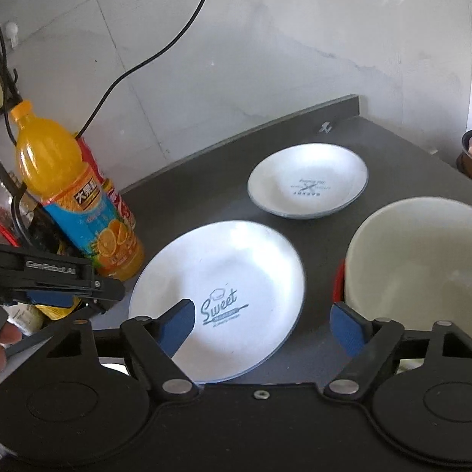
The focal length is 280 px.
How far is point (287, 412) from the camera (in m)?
0.049
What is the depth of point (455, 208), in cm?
20.6
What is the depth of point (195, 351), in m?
0.281
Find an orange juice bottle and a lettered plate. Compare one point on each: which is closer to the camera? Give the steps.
Orange juice bottle: pixel (53, 169), depth: about 25.3 cm
Lettered plate: pixel (309, 180), depth: about 43.8 cm
Depths: 25.3 < 43.8
Closer: orange juice bottle
